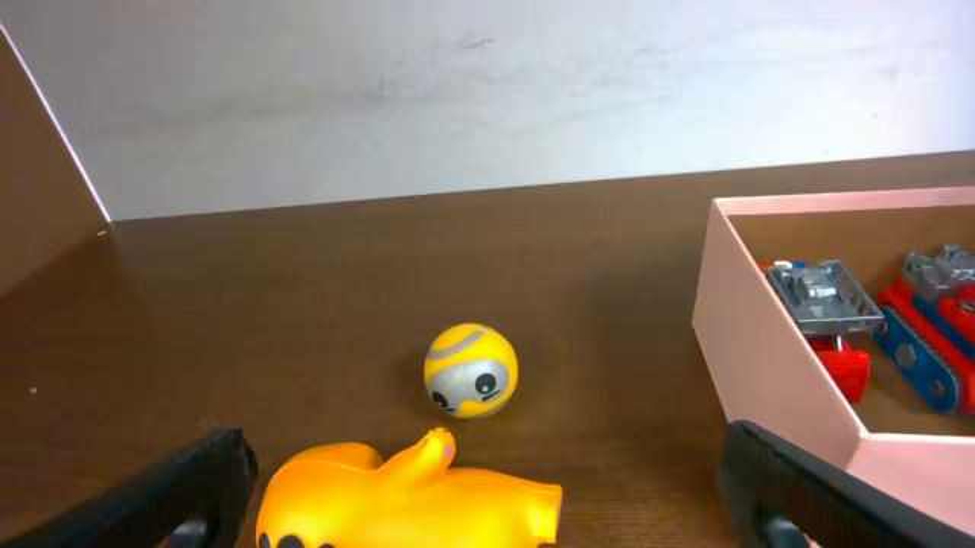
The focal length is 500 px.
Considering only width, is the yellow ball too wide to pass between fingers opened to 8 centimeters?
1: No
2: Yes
1: No

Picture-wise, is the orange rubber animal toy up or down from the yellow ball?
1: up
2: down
2: down

